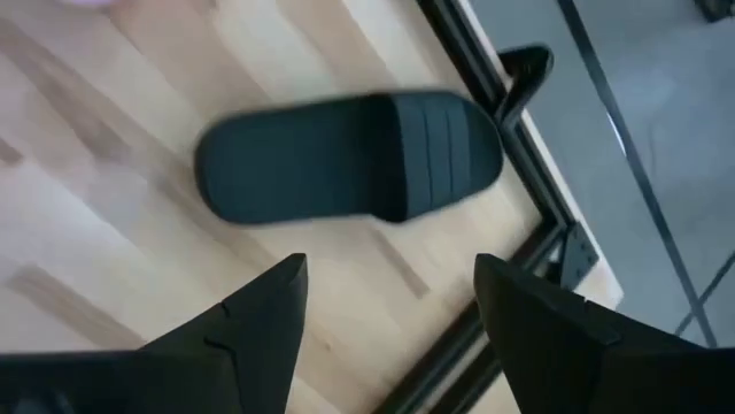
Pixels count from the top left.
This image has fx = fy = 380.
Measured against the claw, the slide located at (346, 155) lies left.
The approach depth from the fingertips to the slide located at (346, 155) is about 0.165 m.
